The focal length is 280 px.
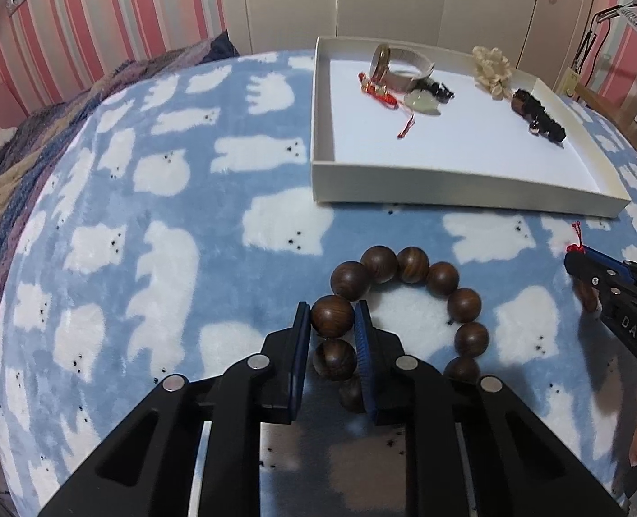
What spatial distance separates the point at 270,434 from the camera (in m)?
0.116

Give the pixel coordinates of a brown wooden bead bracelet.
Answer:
(464, 304)

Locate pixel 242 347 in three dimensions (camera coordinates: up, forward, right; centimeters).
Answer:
(-4.6, 13.6, -3.9)

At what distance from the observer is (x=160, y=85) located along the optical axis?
0.273 m

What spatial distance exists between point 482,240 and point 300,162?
0.140 m

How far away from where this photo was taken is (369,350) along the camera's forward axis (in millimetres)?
86

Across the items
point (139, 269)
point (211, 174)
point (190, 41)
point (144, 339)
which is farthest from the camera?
point (190, 41)

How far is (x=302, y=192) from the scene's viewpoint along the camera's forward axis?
0.183m

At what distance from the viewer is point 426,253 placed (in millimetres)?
160

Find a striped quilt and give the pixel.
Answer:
[2,166]

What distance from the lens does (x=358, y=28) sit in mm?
739

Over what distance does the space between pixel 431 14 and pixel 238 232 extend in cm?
109.6

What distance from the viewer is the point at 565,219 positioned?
17.1 cm

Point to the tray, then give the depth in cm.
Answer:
[445,189], 15.8 cm

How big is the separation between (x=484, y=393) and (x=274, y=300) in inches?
4.44

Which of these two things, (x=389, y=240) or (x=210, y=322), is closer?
(x=210, y=322)

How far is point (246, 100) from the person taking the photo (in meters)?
0.237

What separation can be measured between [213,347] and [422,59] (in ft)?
1.121

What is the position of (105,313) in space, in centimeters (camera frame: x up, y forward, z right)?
(-3.8, 14.1, -14.0)
